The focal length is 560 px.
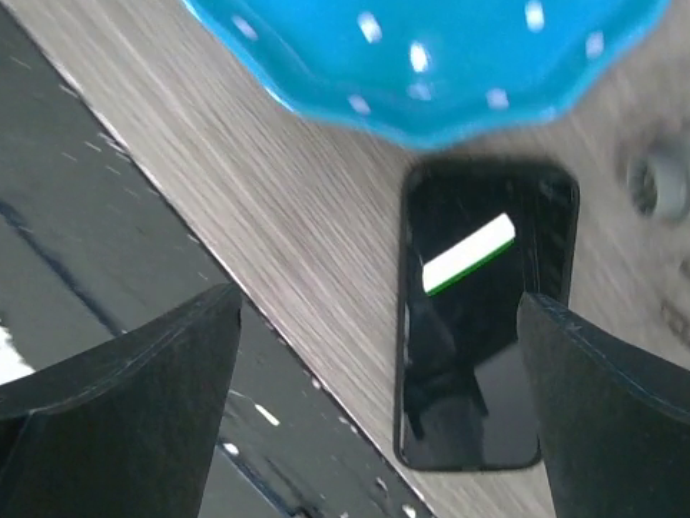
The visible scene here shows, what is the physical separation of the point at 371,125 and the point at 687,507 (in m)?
0.172

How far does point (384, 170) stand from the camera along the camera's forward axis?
0.241 metres

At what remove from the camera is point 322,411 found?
279 millimetres

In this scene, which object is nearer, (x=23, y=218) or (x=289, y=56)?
(x=289, y=56)

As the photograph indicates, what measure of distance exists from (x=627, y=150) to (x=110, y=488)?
22.8 centimetres

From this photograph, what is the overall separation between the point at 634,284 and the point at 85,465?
24.1 centimetres

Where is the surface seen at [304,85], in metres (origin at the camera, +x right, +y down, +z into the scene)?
(-0.016, -0.068, 0.217)

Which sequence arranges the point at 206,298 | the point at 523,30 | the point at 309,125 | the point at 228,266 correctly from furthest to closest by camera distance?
the point at 228,266, the point at 309,125, the point at 523,30, the point at 206,298

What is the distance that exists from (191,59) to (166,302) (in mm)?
108

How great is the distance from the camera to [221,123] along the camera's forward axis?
23.8cm

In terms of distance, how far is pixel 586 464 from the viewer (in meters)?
0.098

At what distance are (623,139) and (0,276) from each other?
0.282 metres

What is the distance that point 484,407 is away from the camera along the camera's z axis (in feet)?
0.874

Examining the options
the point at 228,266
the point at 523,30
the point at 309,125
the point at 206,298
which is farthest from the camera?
the point at 228,266

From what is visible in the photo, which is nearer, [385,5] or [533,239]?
[385,5]

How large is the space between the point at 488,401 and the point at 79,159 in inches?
8.39

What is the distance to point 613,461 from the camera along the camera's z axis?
86mm

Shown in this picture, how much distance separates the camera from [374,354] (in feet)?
0.881

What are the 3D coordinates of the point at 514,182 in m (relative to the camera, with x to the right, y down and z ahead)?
(0.072, -0.033, 0.233)

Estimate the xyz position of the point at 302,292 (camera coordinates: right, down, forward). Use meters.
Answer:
(-0.019, 0.015, 0.261)

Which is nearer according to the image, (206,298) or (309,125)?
(206,298)

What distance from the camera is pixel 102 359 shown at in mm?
97

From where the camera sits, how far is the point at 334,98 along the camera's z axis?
217mm
